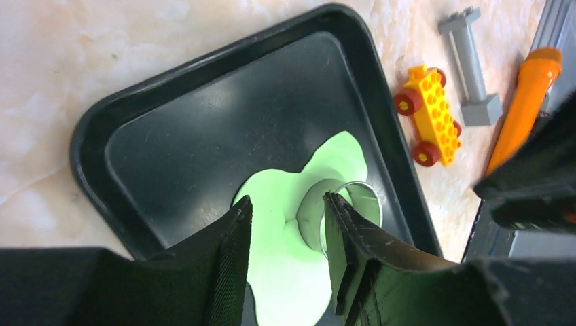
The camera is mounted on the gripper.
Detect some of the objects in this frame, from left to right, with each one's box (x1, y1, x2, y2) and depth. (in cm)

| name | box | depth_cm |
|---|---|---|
| black tray | [71, 5, 440, 259] | 19.4 |
| green cloth | [234, 132, 367, 326] | 25.2 |
| yellow toy car | [393, 65, 462, 167] | 29.1 |
| gray plastic part | [461, 94, 503, 126] | 35.5 |

